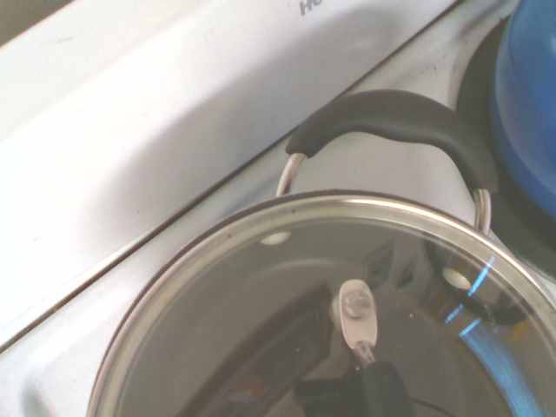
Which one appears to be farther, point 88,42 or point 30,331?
point 30,331

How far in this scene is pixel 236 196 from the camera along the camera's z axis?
0.276 m

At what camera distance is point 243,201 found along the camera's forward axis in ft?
0.907

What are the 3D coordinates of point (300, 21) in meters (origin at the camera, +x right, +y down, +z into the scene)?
(0.009, -0.076, 0.220)

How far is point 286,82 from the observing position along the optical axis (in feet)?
0.801

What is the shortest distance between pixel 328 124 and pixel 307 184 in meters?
0.089

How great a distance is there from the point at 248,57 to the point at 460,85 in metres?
0.142

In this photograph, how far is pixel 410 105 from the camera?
0.629 ft

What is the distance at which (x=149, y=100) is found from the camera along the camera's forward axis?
0.195 m

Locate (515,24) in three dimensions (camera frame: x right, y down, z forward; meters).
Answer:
(0.113, -0.085, 0.253)

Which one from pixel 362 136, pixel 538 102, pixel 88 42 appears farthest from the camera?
pixel 362 136

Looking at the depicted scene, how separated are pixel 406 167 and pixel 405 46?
0.229 ft

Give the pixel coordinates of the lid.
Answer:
(286, 304)

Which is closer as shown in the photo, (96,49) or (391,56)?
(96,49)

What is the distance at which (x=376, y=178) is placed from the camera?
28.6 centimetres

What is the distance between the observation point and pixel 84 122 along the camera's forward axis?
18.3 centimetres

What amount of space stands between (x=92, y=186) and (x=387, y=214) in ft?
0.371

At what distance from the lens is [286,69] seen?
236 mm
